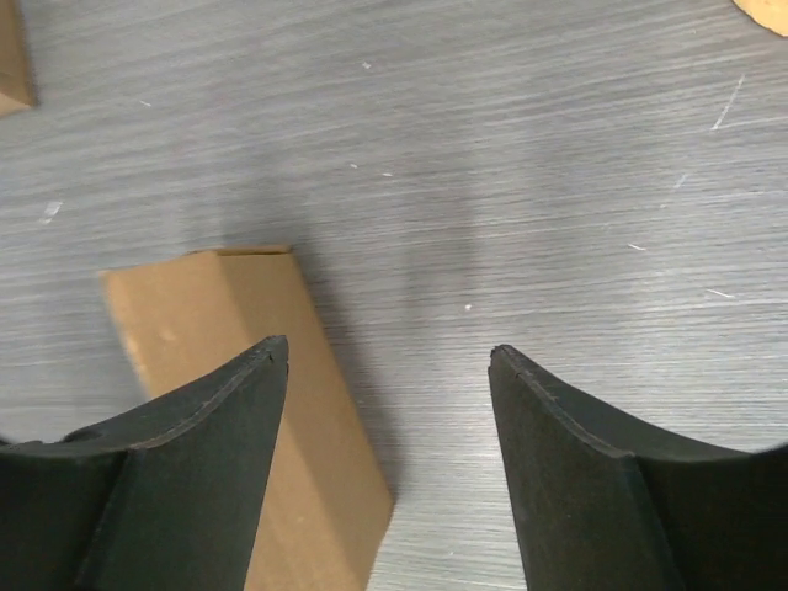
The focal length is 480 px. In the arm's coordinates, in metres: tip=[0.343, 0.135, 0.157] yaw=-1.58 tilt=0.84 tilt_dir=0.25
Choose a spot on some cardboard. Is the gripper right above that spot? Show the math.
Cardboard: at (187, 313)
Going straight down, the gripper lands at: (457, 308)
Gap right in the image ≈ -0.096 m
Gap up in the image ≈ 0.006 m
Image right, in the arm's axes = (cos(yaw), sin(yaw)) = (cos(-1.58), sin(-1.58)) = (-0.009, -1.000)
Image up, in the arm's axes = (-sin(yaw), cos(yaw)) = (1.000, -0.009)
Move = gap right · image right + gap up · image up = -0.096 · (-0.009, -1.000) + 0.006 · (1.000, -0.009) = (0.007, 0.096) m
New position = tip + move = (0.343, 0.135) + (0.007, 0.096) = (0.350, 0.231) m
Distance to move = √(0.007² + 0.096²) = 0.096 m
Lined up (within 0.02 m)? 0.096 ≥ 0.02, so no
